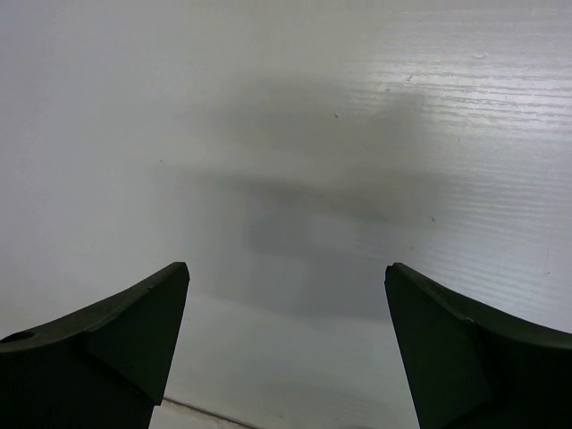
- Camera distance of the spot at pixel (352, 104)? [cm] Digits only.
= 18.6
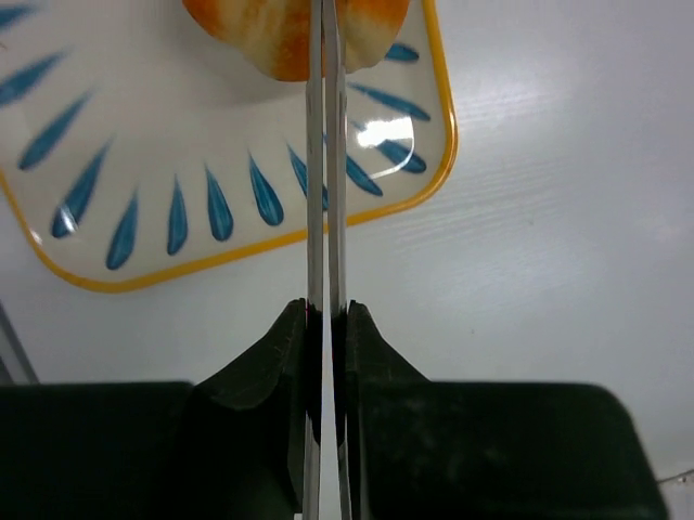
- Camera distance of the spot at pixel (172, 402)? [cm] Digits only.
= 3.7
